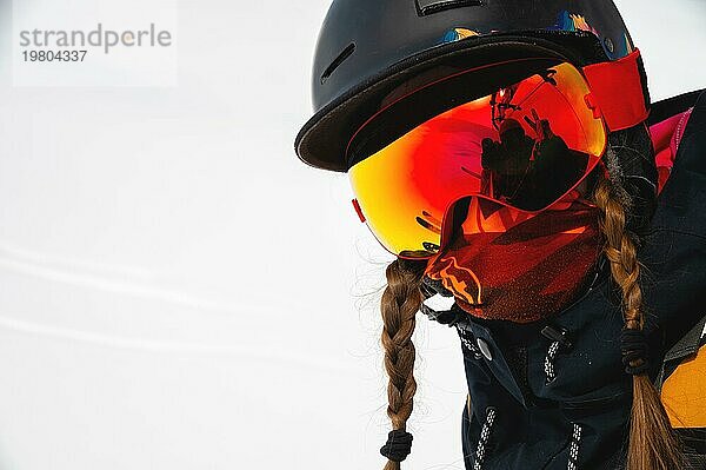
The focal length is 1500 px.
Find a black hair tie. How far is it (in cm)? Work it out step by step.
Pixel: (634, 351)
Edges: (630, 329), (638, 375)
Size in the image = sqrt((638 - 630)**2 + (375 - 329)**2) = 47 px
Actual size ~ 2.9 cm
Distance from the camera = focal length * actual size / size in the image = 1500 * 2.9 / 47 = 92.6 cm
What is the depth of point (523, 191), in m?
1.00
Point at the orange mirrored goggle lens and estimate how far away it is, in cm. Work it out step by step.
Pixel: (479, 159)
Edges: (361, 206), (597, 112)
Size in the image = sqrt((597 - 361)**2 + (206 - 112)**2) = 254 px
Actual size ~ 16.8 cm
Distance from the camera = focal length * actual size / size in the image = 1500 * 16.8 / 254 = 99.2 cm
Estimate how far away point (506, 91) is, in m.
0.99
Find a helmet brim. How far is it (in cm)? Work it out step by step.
Pixel: (424, 72)
Edges: (294, 143), (593, 37)
Size in the image = sqrt((593 - 294)**2 + (143 - 37)**2) = 317 px
Actual size ~ 20.9 cm
Distance from the camera = focal length * actual size / size in the image = 1500 * 20.9 / 317 = 98.9 cm
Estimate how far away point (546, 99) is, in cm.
98.9
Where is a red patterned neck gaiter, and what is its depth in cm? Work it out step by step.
Pixel: (519, 259)
Edges: (430, 277), (600, 240)
Size in the image = sqrt((600 - 430)**2 + (277 - 240)**2) = 174 px
Actual size ~ 11.9 cm
Distance from the camera = focal length * actual size / size in the image = 1500 * 11.9 / 174 = 102.6 cm
